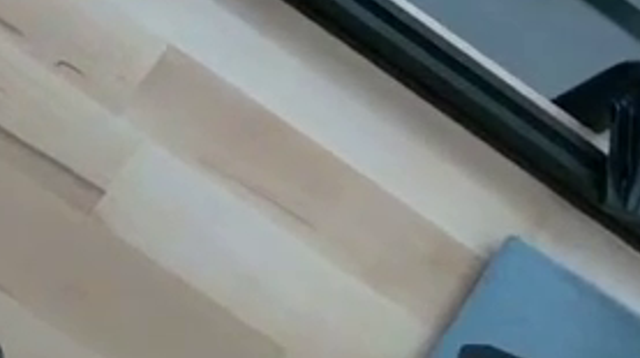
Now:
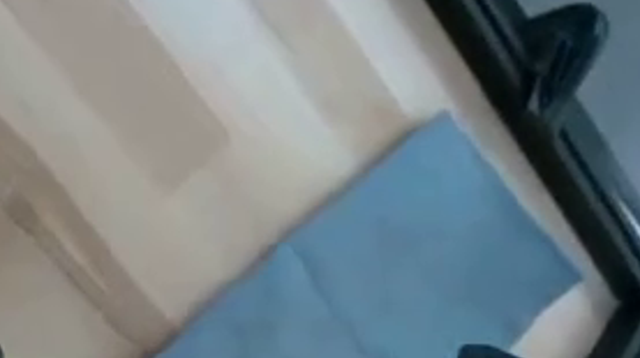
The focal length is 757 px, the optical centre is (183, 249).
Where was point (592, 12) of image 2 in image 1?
out of view
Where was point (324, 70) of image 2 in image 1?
[365, 239]
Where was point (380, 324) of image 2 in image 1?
out of view
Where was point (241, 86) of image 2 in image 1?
[281, 292]
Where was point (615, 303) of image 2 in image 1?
out of view
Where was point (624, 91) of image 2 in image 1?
out of view
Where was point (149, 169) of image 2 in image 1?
out of view
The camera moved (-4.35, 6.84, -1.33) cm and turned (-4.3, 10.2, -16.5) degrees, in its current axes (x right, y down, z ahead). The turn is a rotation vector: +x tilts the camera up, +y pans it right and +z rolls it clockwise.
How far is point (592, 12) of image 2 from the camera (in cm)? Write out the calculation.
Same point in image 1: out of view, so can't triangulate
Estimated depth ≈ 38.5 cm
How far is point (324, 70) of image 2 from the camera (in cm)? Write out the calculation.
Same point in image 1: (365, 239)
Lens distortion: small
With the camera's turn undone = (365, 239) rotated by (4.3, -10.2, 16.5) degrees = (232, 216)
Parallax in y = 216 − 70 = 146 px
Pixels from centre = 216 − 249 = -33 px
Depth = (focal length × move down − pixels from centre × move ahead) ÷ parallax = (757 × 6.84 − (-33) × (-1.33)) ÷ 146 = (5177.88 − 43.89) ÷ 146 = 5133.99 ÷ 146 = 35.2 cm
